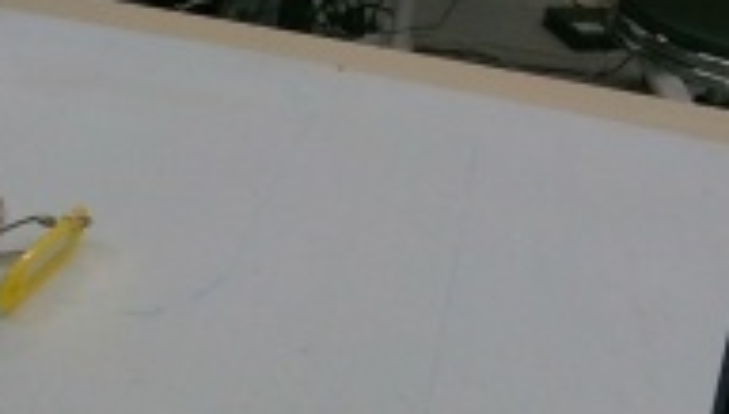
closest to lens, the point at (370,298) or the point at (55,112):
the point at (370,298)
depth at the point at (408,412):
23.0 centimeters
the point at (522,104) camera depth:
39.8 centimeters
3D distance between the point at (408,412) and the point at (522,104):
20.5 centimeters
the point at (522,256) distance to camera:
29.9 centimeters
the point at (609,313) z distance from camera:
27.9 centimeters
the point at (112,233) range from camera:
27.7 centimeters
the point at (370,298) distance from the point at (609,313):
7.7 centimeters
